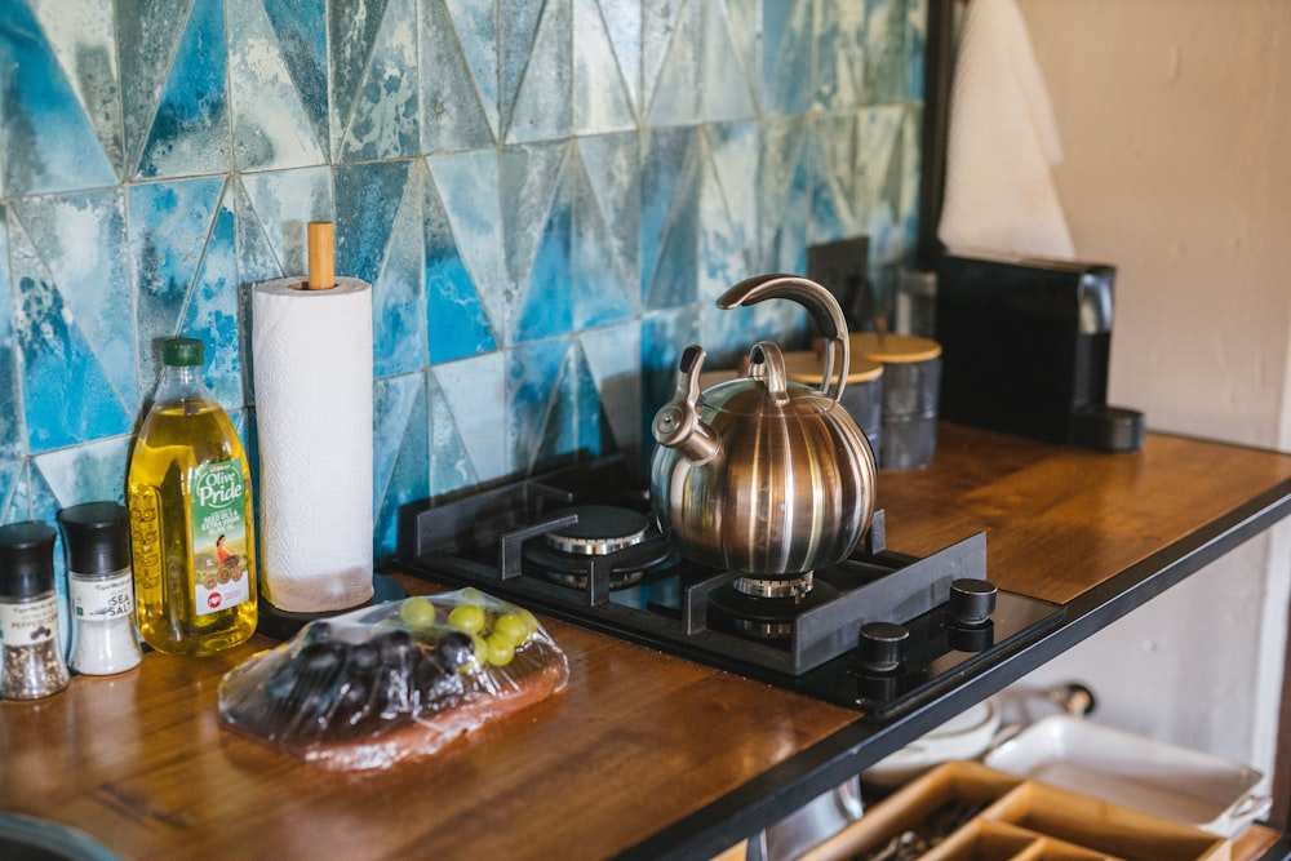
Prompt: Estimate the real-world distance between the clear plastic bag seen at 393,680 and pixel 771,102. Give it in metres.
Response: 0.94 m

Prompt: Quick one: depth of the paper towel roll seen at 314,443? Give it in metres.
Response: 1.84 m

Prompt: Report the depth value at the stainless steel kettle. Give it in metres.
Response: 1.82 m

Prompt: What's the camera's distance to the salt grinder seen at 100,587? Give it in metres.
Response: 1.74 m

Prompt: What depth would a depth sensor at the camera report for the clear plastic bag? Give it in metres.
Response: 1.66 m

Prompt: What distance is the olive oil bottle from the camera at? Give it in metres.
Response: 1.77 m

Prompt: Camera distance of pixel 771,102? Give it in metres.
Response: 2.38 m

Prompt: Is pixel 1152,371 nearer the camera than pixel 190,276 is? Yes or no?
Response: No

